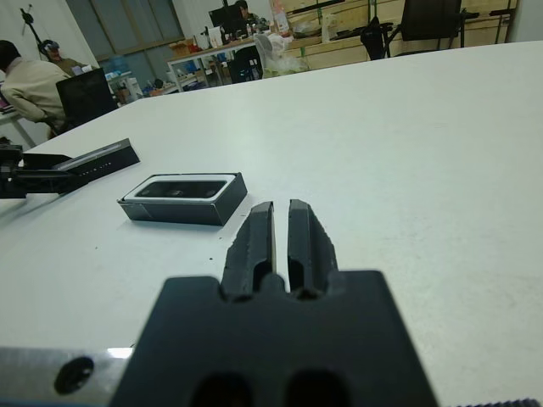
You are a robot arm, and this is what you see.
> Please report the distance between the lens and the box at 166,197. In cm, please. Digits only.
21.5
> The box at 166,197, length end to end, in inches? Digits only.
4.5
